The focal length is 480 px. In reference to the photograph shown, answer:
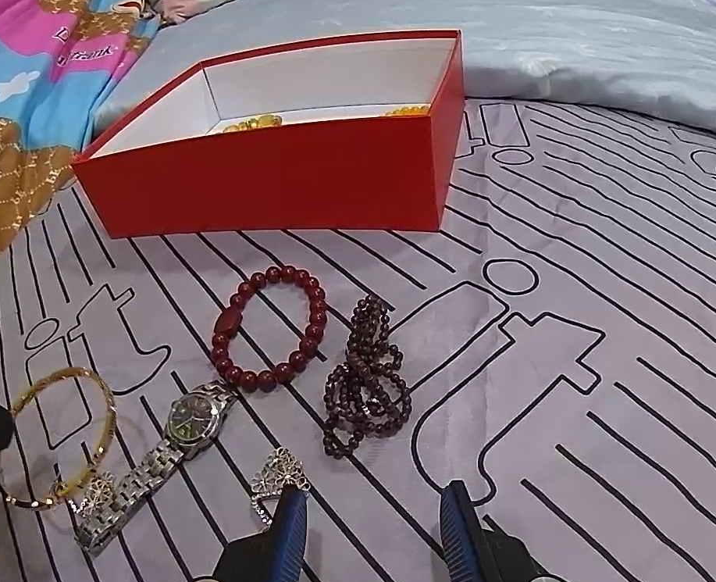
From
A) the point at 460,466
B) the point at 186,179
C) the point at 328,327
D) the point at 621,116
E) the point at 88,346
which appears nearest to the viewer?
the point at 460,466

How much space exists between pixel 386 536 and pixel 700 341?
0.158 m

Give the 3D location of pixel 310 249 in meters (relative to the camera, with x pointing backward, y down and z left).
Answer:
(-0.255, -0.022, 0.025)

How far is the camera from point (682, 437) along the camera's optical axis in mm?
145

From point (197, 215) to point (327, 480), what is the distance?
0.612 ft

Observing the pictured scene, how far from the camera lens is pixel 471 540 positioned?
8.8 cm

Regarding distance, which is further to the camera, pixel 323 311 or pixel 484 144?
pixel 484 144

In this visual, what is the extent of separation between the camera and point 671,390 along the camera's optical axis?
0.526ft

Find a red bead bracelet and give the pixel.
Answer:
[228, 327]

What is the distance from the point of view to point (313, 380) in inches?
7.69

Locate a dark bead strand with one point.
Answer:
[363,393]

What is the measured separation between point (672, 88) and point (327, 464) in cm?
39.1

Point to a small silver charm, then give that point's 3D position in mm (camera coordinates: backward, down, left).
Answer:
[99, 488], at (-172, 79, 111)

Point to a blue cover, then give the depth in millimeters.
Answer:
[640,35], 439 millimeters

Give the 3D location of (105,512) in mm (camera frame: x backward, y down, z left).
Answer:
(-159, 83, 102)

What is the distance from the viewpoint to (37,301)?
27.9 centimetres

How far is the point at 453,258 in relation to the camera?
233mm

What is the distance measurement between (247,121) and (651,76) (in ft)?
1.162

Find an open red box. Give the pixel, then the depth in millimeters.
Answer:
[289,175], 247 millimeters

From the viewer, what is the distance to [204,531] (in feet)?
0.505

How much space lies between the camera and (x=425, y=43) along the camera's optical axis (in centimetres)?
34.5

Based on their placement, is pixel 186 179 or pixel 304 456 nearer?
pixel 304 456

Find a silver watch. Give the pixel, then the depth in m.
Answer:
(192, 418), 0.183 m
